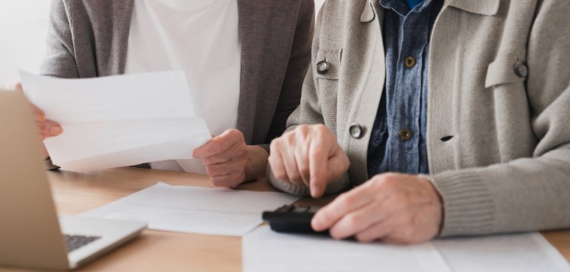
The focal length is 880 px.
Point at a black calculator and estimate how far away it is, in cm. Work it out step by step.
Location: (292, 219)
Edge pixels: (262, 217), (328, 231)
Apparent span = √((328 - 262)² + (231 - 217)²) = 67 px
Actual span ≈ 7.7 cm
Distance from the camera = focal length · actual span / apparent span = 880 · 7.7 / 67 = 101.1 cm
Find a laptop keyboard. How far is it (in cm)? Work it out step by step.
Location: (78, 241)
Edge pixels: (67, 243), (100, 237)
Apparent span = √((100 - 67)² + (243 - 237)²) = 34 px
Actual span ≈ 3.8 cm
Distance from the camera = focal length · actual span / apparent span = 880 · 3.8 / 34 = 98.4 cm
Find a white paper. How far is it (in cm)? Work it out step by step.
Location: (195, 208)
Edge pixels: (82, 214), (297, 197)
Apparent span = √((297 - 82)² + (214 - 197)²) = 216 px
Actual span ≈ 28.3 cm
Distance from the camera = focal length · actual span / apparent span = 880 · 28.3 / 216 = 115.3 cm
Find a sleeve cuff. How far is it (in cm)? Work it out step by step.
Location: (464, 203)
Edge pixels: (448, 171), (480, 234)
Apparent span = √((480 - 448)² + (234 - 171)²) = 71 px
Actual span ≈ 7.9 cm
Distance from the camera = focal length · actual span / apparent span = 880 · 7.9 / 71 = 97.9 cm
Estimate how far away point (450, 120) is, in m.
1.183
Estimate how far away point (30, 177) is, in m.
0.885
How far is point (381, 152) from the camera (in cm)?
128.8
